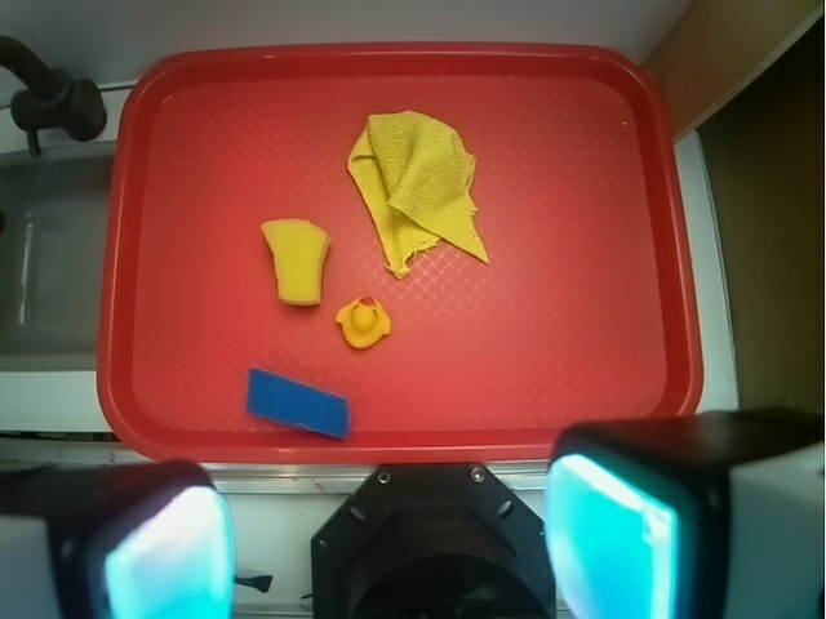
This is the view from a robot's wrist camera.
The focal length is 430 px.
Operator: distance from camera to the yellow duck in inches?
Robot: roughly 10.8 inches
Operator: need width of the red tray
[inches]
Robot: roughly 16.0 inches
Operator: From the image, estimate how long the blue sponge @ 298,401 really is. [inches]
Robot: roughly 2.7 inches
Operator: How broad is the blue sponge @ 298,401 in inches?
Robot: roughly 1.0 inches
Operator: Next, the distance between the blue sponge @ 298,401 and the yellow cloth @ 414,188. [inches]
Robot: roughly 6.1 inches
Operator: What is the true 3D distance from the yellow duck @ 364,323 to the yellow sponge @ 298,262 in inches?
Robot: roughly 2.3 inches
